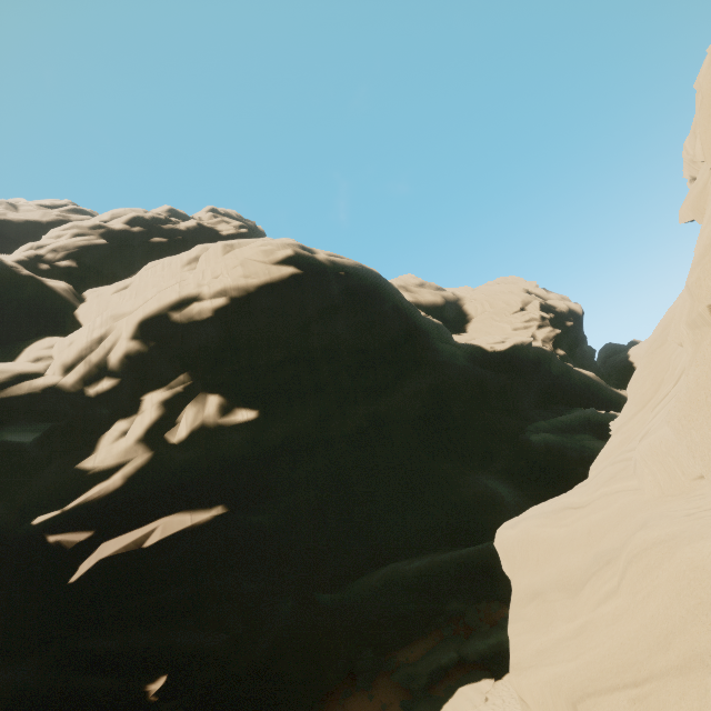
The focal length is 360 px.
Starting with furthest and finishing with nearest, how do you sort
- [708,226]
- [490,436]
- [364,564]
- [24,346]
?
[490,436] > [24,346] > [364,564] > [708,226]

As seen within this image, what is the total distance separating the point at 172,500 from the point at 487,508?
2213 cm

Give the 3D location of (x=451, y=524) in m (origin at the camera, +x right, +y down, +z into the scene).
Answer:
(6.85, 12.08, 25.34)

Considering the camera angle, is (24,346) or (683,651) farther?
(24,346)

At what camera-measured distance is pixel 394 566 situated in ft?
82.6

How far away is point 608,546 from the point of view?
22.2 ft

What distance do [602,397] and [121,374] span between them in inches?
2259

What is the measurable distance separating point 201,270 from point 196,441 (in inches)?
626

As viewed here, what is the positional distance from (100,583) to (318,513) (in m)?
12.2

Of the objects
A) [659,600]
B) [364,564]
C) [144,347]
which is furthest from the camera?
[144,347]

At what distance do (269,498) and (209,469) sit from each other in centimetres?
457

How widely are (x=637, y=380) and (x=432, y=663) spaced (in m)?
19.9

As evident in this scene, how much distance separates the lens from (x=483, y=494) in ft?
91.1

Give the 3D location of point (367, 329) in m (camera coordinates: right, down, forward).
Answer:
(1.18, -2.64, 35.97)

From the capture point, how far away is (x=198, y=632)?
1838 cm

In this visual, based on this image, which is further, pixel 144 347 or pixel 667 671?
pixel 144 347

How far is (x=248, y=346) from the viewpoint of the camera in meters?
27.8

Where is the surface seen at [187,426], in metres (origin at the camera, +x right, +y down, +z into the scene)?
(-11.15, 4.67, 23.55)

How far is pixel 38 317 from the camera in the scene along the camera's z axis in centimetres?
3362

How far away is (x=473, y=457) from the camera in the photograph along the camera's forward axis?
113ft

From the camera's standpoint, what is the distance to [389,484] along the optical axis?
1072 inches

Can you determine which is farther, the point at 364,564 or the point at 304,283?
the point at 304,283

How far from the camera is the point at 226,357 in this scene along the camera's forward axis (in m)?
26.5
